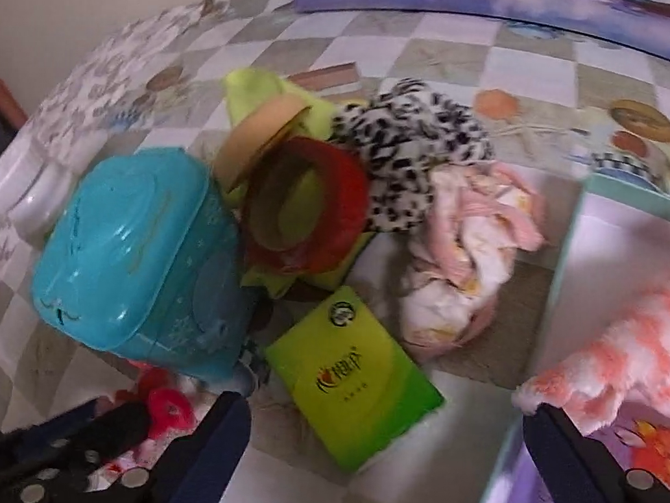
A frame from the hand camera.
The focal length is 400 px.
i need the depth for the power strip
no power strip in this image

Point to the green tissue pack, then give the depth in metres.
x=354, y=381, 0.148 m

Where in the image do you see a leopard-print cloth, and how far from the camera (in metres)?
x=409, y=141, 0.141 m

